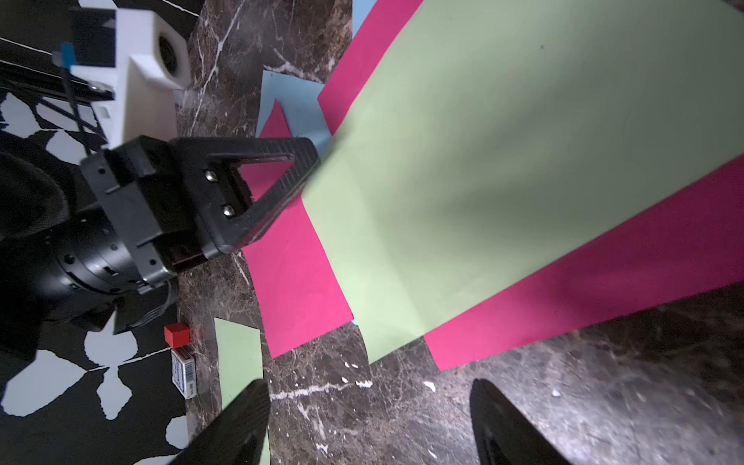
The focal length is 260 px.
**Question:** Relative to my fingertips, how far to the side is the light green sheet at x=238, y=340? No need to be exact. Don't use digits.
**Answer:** left one hundred seventy-four millimetres

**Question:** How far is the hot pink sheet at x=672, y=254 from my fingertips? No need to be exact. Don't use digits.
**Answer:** one hundred sixteen millimetres

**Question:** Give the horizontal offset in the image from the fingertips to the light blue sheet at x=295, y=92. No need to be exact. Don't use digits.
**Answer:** left sixty-eight millimetres

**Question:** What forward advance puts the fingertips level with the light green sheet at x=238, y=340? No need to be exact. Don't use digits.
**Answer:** one hundred ninety millimetres

